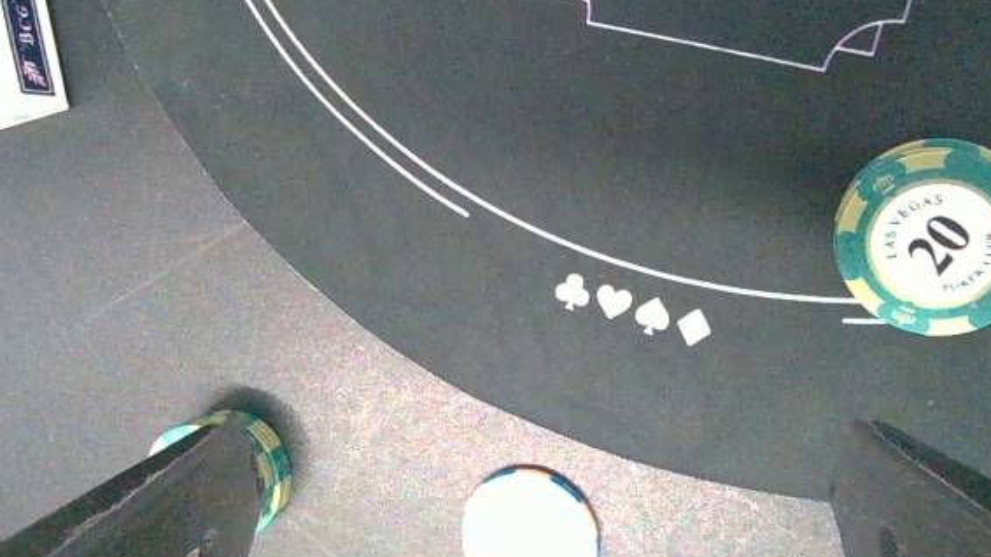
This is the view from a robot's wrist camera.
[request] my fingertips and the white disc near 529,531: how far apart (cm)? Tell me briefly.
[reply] Approximately 11.0 centimetres.
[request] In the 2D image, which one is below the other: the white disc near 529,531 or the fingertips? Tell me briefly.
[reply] In the 2D image, the white disc near 529,531 is below the fingertips.
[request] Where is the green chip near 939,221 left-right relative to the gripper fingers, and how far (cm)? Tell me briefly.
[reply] From here, 8.4 centimetres right.
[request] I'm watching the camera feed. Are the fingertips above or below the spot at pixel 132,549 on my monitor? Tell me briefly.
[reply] In the photo, the fingertips are above the spot at pixel 132,549.
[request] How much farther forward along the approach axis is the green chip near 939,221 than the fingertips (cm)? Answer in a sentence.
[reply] That'd be 6.0 centimetres.
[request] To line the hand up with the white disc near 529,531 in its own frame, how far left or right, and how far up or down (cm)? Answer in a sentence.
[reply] Go 0.3 centimetres left and 9.1 centimetres down.
